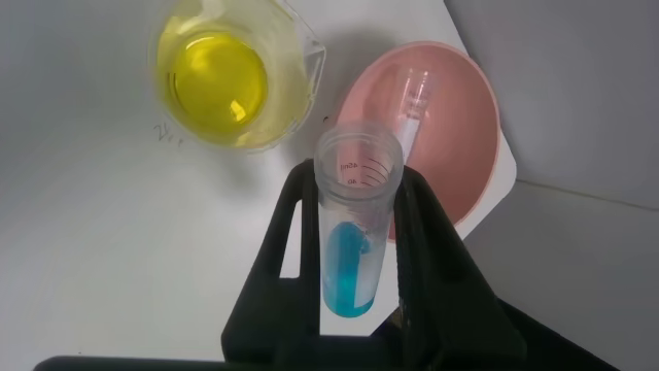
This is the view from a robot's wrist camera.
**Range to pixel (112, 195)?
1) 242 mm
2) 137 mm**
1) 242 mm

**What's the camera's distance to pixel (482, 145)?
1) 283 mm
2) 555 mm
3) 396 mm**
1) 283 mm

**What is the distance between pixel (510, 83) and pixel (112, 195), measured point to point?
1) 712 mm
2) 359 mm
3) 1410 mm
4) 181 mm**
2) 359 mm

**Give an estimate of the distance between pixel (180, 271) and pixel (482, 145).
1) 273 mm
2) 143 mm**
1) 273 mm

